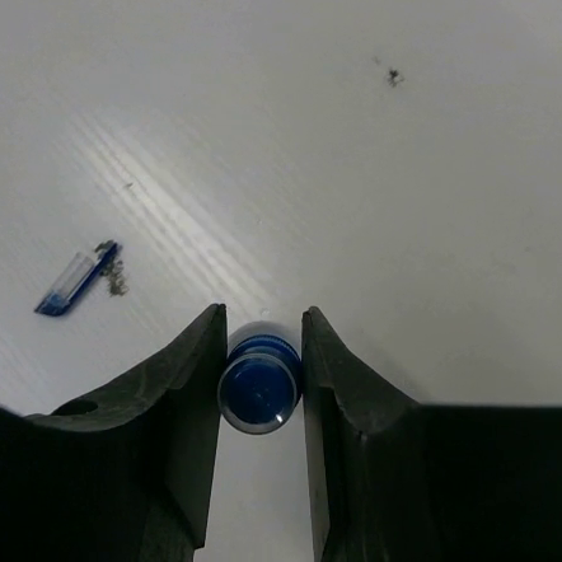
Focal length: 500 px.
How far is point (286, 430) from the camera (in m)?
0.23
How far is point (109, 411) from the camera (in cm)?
7.2
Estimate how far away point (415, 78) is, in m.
0.25
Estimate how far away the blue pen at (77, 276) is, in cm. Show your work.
Real size ≈ 4.6 cm
Endpoints: (45, 315), (107, 242)
Size in the image = sqrt((107 - 45)^2 + (315 - 242)^2) = 96 px
Depth = focal length * real size / size in the image = 500 * 4.6 / 96 = 24.0 cm
